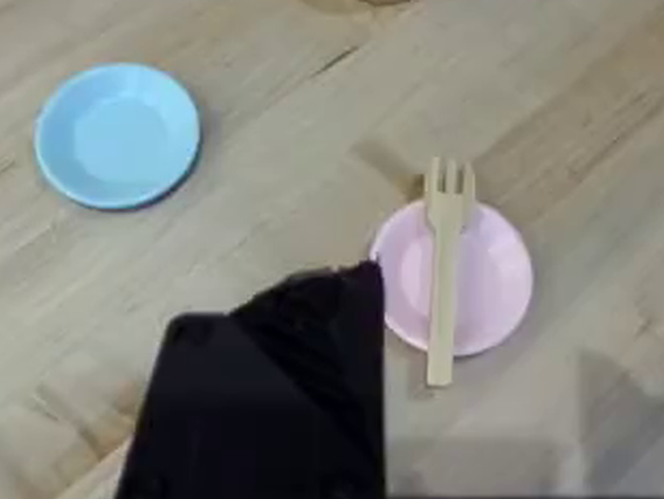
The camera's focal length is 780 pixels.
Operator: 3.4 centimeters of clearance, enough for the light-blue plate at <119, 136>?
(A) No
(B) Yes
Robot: (A)
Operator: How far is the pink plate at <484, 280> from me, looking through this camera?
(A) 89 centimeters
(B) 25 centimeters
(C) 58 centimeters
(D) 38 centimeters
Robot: (D)
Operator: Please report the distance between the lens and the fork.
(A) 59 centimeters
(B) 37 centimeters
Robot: (B)
